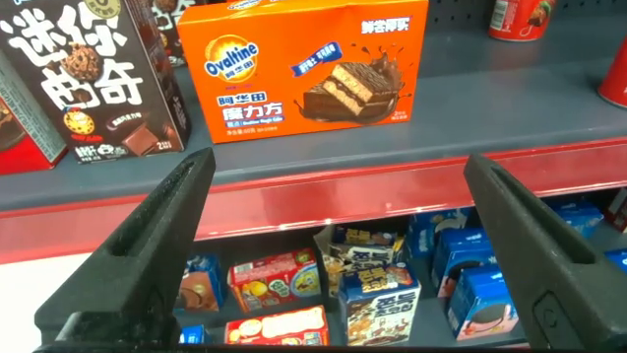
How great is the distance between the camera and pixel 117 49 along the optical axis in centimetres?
22.2

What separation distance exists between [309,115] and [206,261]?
0.406m

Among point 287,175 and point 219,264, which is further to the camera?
point 219,264

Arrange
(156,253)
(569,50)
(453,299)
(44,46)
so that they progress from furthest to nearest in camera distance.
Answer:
1. (453,299)
2. (569,50)
3. (44,46)
4. (156,253)

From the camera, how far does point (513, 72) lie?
361mm

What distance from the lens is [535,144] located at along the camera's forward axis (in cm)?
26.5

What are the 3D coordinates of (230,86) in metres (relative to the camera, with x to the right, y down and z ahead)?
(-0.063, -0.069, 0.248)

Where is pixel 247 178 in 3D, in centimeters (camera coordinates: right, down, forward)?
(-5.1, 0.2, 25.5)

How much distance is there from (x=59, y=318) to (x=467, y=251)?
1.860 feet

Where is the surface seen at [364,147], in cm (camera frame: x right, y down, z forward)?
(4.3, -2.4, 26.5)

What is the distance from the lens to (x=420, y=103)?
12.53 inches

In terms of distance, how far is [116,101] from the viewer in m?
0.246

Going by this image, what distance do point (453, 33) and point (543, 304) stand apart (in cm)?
48.0

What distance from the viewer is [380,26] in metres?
0.233

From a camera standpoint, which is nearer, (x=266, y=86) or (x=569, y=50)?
(x=266, y=86)

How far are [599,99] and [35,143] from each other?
503mm

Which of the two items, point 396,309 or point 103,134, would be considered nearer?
point 103,134

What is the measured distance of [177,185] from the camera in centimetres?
10.3

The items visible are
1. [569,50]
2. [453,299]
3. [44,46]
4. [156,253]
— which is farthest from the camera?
[453,299]

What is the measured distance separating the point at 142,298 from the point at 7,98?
26.3 centimetres

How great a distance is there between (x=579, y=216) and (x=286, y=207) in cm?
59.5

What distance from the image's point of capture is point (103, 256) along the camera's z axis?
7.6 centimetres

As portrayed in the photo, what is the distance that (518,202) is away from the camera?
0.319ft
